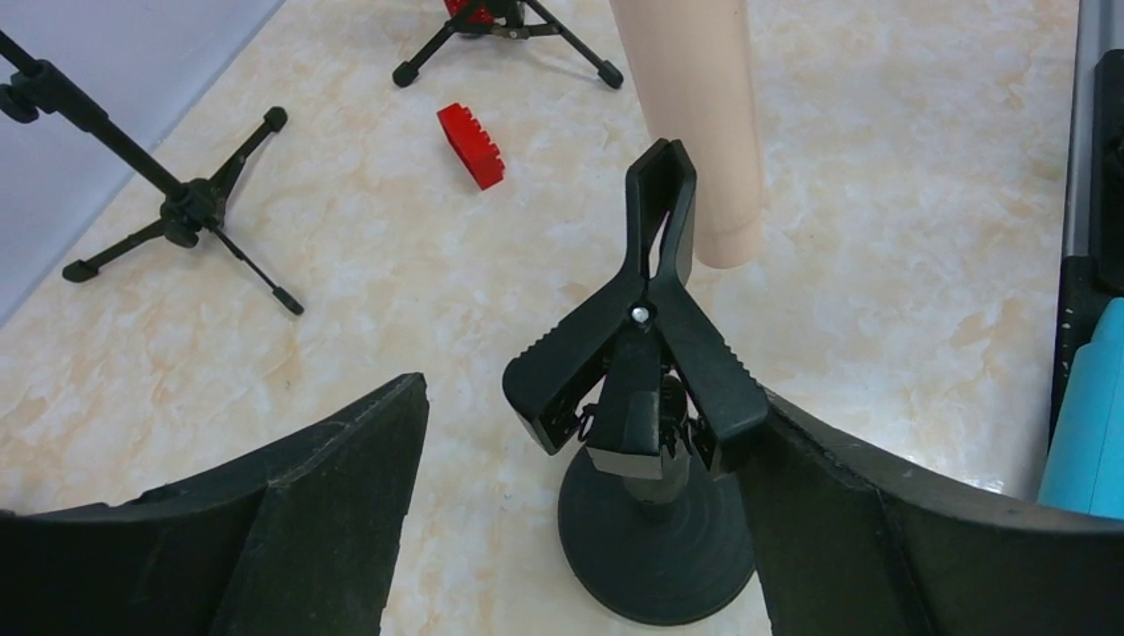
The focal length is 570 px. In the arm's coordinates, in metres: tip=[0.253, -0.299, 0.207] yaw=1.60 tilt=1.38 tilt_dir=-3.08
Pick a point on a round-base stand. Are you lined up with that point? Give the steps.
Round-base stand: pixel (662, 557)
Spot straight below the gripper: (571, 392)
Error right in the image ≈ 0.013 m
Error up in the image ≈ -0.018 m
Image right, in the arm's axes = (cos(yaw), sin(yaw)) = (cos(1.60), sin(1.60)) = (-0.029, 1.000)
Image up, in the arm's axes = (-sin(yaw), cos(yaw)) = (-1.000, -0.029)
Move = error right · image right + error up · image up = 0.013 · (-0.029, 1.000) + (-0.018) · (-1.000, -0.029) = (0.018, 0.014) m
New position = tip + move = (0.253, -0.299) + (0.018, 0.014) = (0.271, -0.285) m
Length of the move = √(0.018² + 0.014²) = 0.023 m
Lined up (within 0.02 m)? 0.023 ≥ 0.02, so no
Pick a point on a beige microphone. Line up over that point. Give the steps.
Beige microphone: pixel (684, 39)
Spot straight below the gripper: (571, 392)
Error right in the image ≈ 0.036 m
Error up in the image ≈ 0.069 m
Image right, in the arm's axes = (cos(yaw), sin(yaw)) = (cos(1.60), sin(1.60)) = (-0.029, 1.000)
Image up, in the arm's axes = (-sin(yaw), cos(yaw)) = (-1.000, -0.029)
Move = error right · image right + error up · image up = 0.036 · (-0.029, 1.000) + 0.069 · (-1.000, -0.029) = (-0.070, 0.034) m
New position = tip + move = (0.253, -0.299) + (-0.070, 0.034) = (0.183, -0.265) m
Length of the move = √((-0.070)² + 0.034²) = 0.078 m
Lined up already (within 0.02 m)? 0.078 ≥ 0.02, so no
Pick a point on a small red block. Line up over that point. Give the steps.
Small red block: pixel (473, 146)
Spot straight below the gripper: (571, 392)
Error right in the image ≈ -0.100 m
Error up in the image ≈ 0.258 m
Image right, in the arm's axes = (cos(yaw), sin(yaw)) = (cos(1.60), sin(1.60)) = (-0.029, 1.000)
Image up, in the arm's axes = (-sin(yaw), cos(yaw)) = (-1.000, -0.029)
Move = error right · image right + error up · image up = -0.100 · (-0.029, 1.000) + 0.258 · (-1.000, -0.029) = (-0.255, -0.107) m
New position = tip + move = (0.253, -0.299) + (-0.255, -0.107) = (-0.002, -0.406) m
Length of the move = √((-0.255)² + (-0.107)²) = 0.277 m
Lined up already (within 0.02 m)? 0.277 ≥ 0.02, so no
